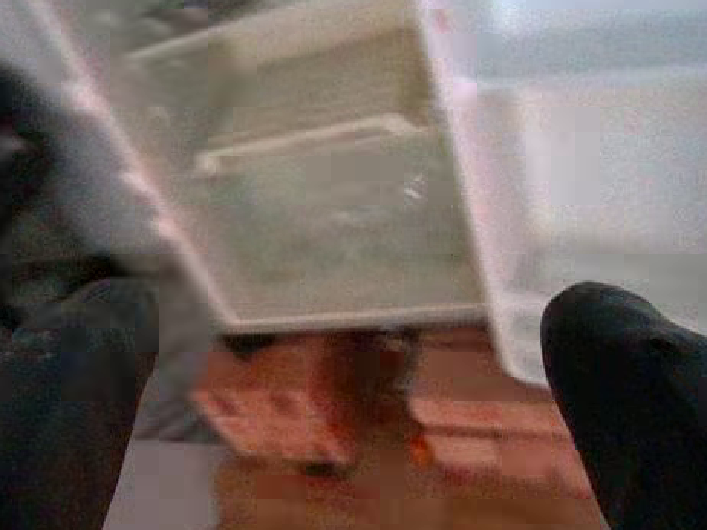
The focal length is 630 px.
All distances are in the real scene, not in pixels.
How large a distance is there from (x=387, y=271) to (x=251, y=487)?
16.37 inches

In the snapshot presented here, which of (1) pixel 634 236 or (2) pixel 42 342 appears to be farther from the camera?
(1) pixel 634 236

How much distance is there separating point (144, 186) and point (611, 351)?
749mm

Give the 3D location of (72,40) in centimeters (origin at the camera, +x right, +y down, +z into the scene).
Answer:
(-31.0, -24.7, 67.2)

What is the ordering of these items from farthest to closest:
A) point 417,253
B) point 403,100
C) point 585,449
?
point 417,253 > point 403,100 > point 585,449

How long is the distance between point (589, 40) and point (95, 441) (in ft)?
1.502

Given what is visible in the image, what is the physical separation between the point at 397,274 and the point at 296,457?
0.351 meters

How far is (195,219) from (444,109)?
0.485 meters

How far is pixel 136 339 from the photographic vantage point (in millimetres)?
90

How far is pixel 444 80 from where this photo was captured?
43.8 cm

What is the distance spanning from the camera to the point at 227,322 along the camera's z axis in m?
0.925

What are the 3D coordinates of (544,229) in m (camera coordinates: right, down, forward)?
(0.175, -0.033, 0.594)

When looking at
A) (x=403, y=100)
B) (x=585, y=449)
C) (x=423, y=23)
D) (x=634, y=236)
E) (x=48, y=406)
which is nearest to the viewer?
(x=48, y=406)

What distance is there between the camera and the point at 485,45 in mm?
463

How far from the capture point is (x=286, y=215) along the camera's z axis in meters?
0.910

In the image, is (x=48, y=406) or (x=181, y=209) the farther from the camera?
(x=181, y=209)

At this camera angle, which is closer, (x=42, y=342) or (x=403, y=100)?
(x=42, y=342)

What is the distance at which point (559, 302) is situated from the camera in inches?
4.09

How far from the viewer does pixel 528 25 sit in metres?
0.461

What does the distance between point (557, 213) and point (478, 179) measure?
118 mm

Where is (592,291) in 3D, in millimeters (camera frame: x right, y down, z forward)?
(37, 4, 99)

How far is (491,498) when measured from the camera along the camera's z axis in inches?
34.65

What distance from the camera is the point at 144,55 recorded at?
741 millimetres
